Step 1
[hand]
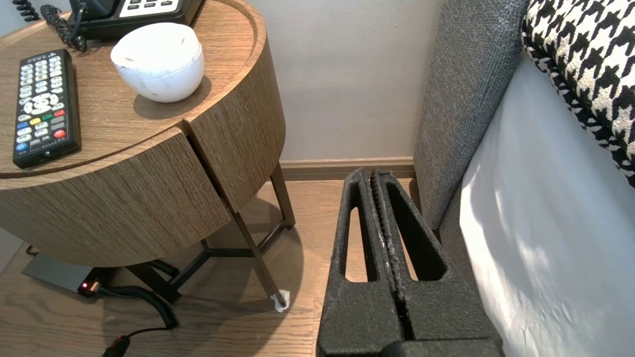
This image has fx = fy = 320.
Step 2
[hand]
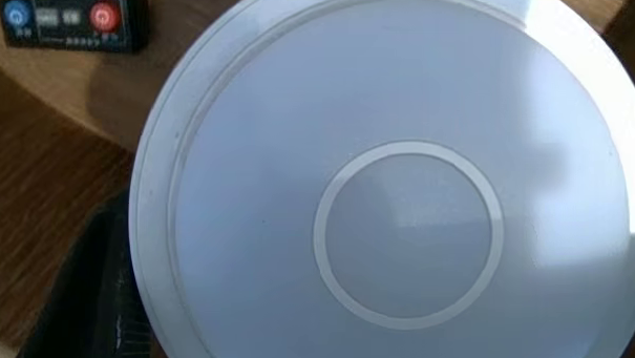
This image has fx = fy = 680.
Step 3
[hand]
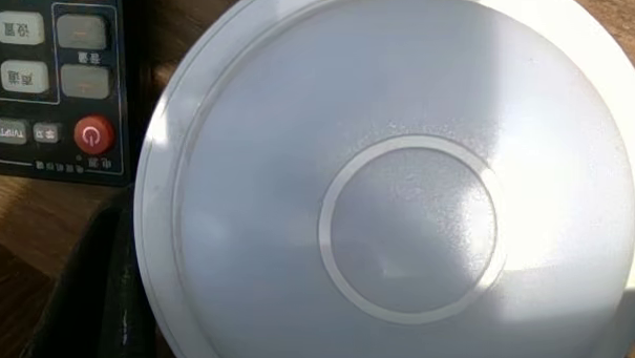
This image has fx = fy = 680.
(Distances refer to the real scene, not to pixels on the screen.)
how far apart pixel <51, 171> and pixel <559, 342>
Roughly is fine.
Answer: 11 cm
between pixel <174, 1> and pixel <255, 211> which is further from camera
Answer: pixel <174, 1>
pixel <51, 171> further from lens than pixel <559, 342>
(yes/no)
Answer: yes
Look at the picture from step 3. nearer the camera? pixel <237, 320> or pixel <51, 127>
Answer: pixel <237, 320>
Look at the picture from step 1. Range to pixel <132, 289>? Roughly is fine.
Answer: 74 cm
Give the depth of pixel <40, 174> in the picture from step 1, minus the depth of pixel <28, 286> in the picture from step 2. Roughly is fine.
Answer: 11 cm
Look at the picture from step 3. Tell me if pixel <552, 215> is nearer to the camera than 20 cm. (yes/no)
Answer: yes
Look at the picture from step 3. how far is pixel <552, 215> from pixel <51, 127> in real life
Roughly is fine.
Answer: 11 cm
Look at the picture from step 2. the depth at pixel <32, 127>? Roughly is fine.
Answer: 23 cm
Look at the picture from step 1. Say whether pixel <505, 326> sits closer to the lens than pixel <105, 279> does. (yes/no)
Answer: yes
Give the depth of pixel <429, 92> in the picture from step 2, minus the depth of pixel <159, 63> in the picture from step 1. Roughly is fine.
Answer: -21 cm
